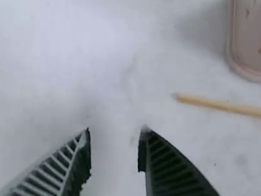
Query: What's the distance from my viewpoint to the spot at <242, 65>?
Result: About 17.7 centimeters
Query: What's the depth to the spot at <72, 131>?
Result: About 17.8 centimeters
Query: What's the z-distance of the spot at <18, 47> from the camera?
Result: About 19.1 centimeters
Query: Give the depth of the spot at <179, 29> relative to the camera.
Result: About 18.7 centimeters
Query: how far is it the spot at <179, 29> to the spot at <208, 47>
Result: About 2.1 centimeters
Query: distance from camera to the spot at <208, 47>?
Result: About 18.4 centimeters
